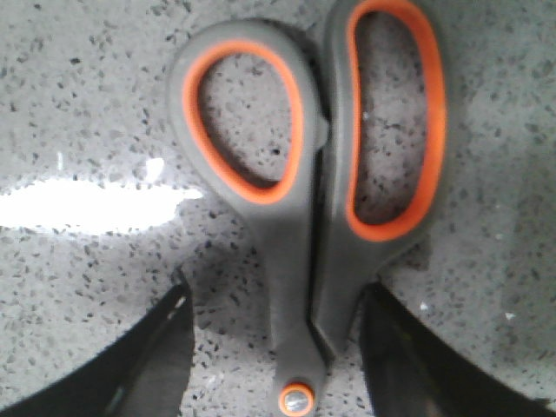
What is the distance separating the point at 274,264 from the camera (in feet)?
0.397

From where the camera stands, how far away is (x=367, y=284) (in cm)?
11.7

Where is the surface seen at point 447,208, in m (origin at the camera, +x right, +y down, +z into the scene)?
(0.050, 0.003, 0.129)

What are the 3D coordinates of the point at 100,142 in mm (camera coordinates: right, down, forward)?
(-51, -16, 122)

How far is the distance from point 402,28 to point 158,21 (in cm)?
6.7

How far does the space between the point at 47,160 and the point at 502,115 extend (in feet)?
0.431

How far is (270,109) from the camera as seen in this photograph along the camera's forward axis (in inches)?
4.77

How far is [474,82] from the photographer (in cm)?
12.2

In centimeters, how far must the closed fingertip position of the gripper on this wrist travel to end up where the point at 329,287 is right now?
1.6

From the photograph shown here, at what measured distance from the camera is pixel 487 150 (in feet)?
0.413

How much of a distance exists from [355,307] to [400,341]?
1.63 inches

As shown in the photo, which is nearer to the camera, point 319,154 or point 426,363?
point 426,363

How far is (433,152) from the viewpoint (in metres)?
0.117

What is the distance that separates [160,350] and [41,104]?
0.077 metres

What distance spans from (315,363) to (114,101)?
97 millimetres

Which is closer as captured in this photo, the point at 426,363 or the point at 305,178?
the point at 426,363

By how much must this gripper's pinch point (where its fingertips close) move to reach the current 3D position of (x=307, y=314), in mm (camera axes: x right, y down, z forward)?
(7, 2, 9)

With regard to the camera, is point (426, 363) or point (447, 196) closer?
point (426, 363)

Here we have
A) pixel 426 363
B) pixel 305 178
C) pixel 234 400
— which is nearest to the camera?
pixel 426 363

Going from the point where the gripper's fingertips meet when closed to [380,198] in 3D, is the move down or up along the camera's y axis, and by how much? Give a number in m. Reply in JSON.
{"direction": "up", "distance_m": 0.032}

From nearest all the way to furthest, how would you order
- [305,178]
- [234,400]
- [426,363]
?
1. [426,363]
2. [305,178]
3. [234,400]

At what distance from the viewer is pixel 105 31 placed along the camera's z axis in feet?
0.382

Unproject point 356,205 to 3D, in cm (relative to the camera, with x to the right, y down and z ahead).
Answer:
(2.2, 0.2, 12.6)

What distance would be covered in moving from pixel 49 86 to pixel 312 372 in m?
0.112

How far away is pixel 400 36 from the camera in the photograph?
11.8 cm

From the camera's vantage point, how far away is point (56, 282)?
129 millimetres

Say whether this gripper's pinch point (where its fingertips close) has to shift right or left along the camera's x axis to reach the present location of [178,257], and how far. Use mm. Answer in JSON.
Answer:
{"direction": "left", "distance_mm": 32}
